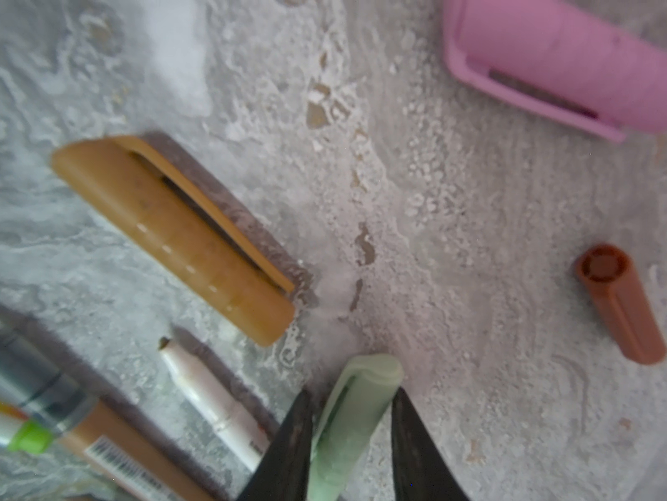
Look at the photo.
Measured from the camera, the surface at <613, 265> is 73 millimeters away.
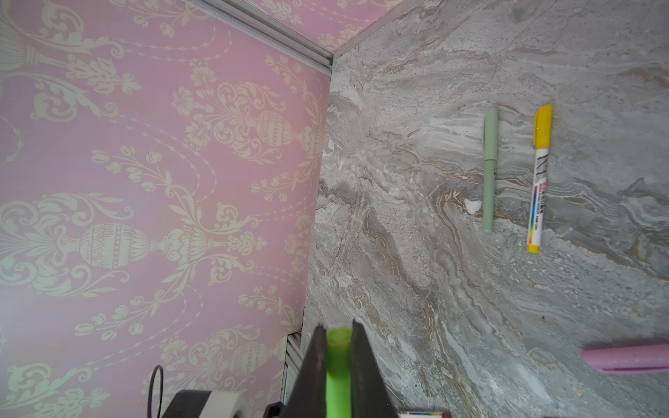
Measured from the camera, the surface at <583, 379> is 209 millimeters away.
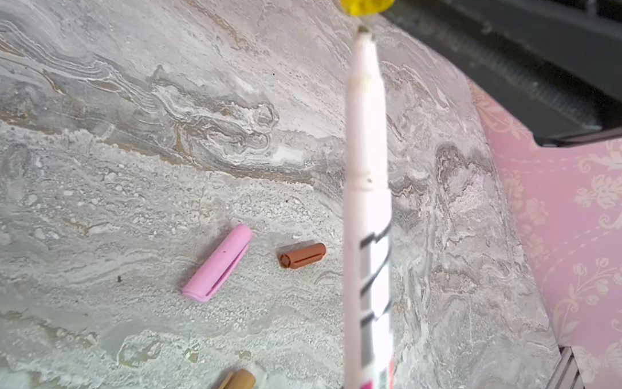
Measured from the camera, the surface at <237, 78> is 333 millimeters away.
